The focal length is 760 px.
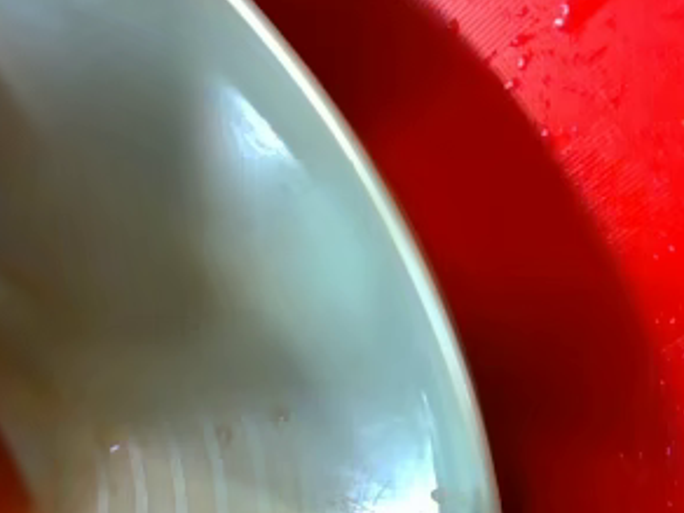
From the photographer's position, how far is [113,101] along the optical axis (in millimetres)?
104

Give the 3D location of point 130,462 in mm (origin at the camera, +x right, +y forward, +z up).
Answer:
(-30, 117, -30)

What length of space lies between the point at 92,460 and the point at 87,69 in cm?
5.6

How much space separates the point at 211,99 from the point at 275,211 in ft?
0.05

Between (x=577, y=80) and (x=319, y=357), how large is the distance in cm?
4.6

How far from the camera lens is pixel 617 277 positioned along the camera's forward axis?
0.08m

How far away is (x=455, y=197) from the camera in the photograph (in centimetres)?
9.0

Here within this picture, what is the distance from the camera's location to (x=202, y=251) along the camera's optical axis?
103 millimetres

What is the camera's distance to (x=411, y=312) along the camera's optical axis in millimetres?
91

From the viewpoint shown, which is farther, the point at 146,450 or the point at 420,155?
the point at 146,450

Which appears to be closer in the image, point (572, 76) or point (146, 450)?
point (572, 76)

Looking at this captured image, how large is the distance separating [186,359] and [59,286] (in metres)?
0.02

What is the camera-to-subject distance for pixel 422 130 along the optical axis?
0.09 meters

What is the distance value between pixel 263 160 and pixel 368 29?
0.066 ft

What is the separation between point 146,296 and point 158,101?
26 millimetres

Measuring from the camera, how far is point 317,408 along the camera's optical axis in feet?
0.33

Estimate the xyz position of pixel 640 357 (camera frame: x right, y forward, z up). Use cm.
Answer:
(3.5, 8.4, -1.2)

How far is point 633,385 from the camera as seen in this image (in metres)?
0.09

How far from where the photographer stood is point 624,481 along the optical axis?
0.09 m

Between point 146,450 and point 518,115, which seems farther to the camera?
point 146,450

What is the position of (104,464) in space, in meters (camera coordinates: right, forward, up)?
(-0.034, 0.120, -0.031)
